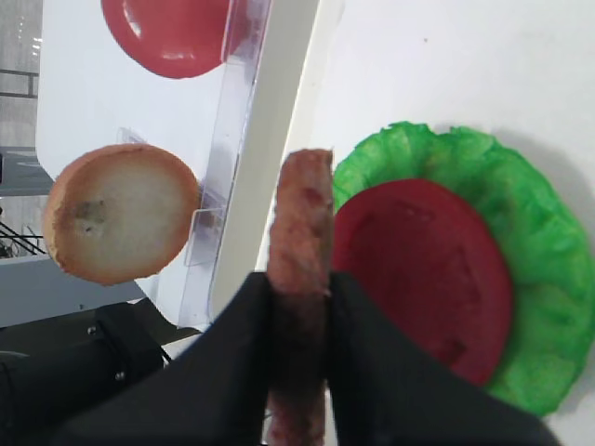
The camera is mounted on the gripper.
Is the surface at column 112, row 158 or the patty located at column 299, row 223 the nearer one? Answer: the patty located at column 299, row 223
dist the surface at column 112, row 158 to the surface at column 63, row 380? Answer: 0.251 metres
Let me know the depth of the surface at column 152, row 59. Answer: 0.245 metres
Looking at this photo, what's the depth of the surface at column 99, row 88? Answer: 0.466 metres
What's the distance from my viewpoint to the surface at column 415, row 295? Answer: 0.163 metres
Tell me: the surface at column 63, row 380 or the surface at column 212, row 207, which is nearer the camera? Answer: the surface at column 212, row 207
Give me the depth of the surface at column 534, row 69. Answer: 0.162 metres
